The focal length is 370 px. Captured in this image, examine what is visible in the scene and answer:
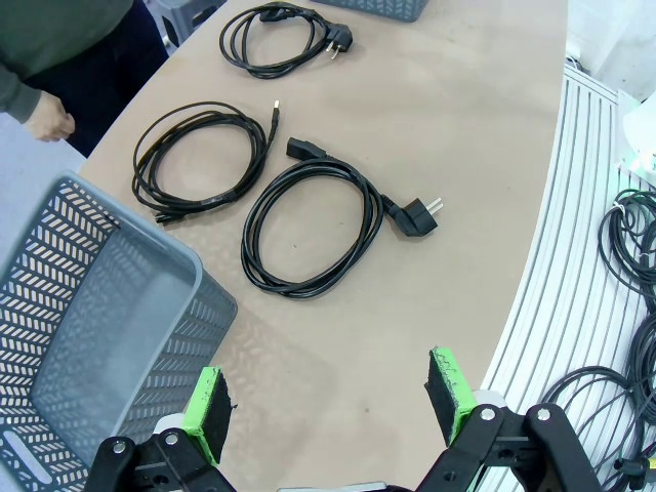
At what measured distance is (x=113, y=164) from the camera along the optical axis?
451 millimetres

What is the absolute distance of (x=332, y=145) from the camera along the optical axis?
0.433m

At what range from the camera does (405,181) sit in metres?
0.413

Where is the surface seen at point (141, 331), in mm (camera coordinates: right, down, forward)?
(-209, 91, 376)

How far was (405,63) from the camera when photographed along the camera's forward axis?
1.540ft

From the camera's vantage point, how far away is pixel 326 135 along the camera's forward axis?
0.438 meters

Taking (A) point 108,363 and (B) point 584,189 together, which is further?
(B) point 584,189

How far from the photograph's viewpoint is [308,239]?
0.400m

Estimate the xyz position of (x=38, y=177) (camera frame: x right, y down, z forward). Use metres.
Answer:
(-1.506, -0.379, 1.487)

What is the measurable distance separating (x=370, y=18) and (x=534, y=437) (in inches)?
23.30

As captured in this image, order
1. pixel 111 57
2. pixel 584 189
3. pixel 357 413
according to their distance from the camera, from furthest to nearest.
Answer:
pixel 111 57 → pixel 584 189 → pixel 357 413

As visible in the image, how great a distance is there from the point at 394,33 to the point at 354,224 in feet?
1.056

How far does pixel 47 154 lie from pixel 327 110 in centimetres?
186.4

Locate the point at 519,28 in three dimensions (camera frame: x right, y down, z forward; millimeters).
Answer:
(326, -379, 491)

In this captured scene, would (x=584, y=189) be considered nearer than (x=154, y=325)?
No

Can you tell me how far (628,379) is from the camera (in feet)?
1.439

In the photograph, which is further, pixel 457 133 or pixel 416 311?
pixel 457 133

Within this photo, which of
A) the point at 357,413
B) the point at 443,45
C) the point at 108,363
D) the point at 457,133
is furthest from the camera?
the point at 443,45

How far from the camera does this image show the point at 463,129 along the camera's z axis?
0.431 m

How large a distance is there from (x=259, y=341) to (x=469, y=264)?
23.6cm

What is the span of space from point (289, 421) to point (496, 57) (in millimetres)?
562

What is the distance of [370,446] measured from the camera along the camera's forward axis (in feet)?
1.083

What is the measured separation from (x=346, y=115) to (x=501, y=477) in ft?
1.815
